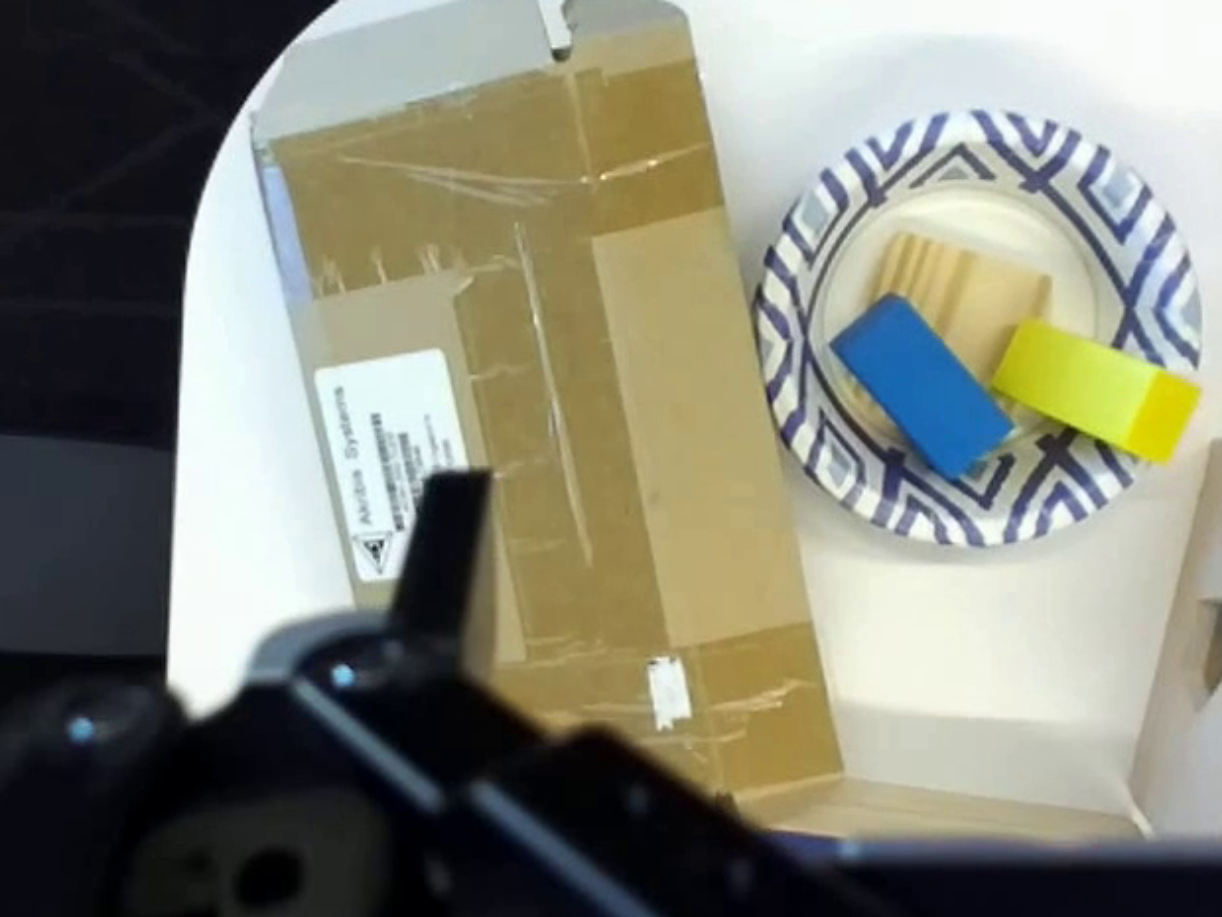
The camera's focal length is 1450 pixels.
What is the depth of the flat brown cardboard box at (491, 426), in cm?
50.9
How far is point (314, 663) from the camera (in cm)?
11.4
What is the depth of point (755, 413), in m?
0.47
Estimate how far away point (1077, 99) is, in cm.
52.3
